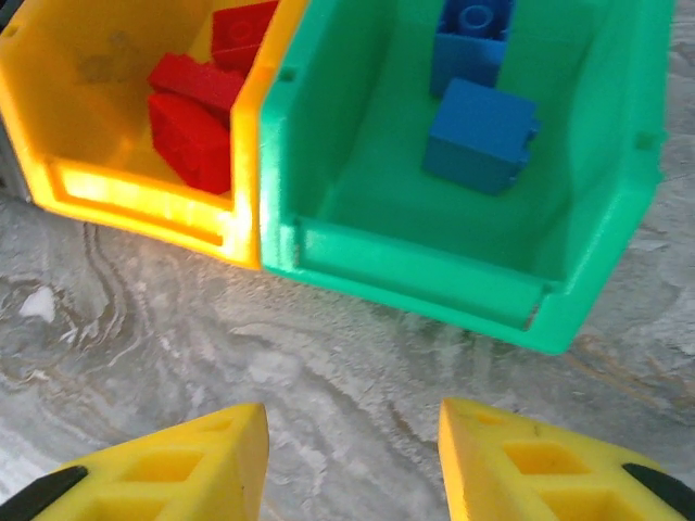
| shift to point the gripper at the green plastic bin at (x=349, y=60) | 1 millimeter left and 73 millimeters up. |
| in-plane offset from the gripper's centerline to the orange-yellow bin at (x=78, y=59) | 125 millimeters left and 74 millimeters up. |
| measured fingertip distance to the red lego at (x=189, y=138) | 154 millimeters. |
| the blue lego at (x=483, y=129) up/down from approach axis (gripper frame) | 46 millimeters up. |
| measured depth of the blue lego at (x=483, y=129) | 177 millimeters. |
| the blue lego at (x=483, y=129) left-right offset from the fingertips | 56 millimeters right. |
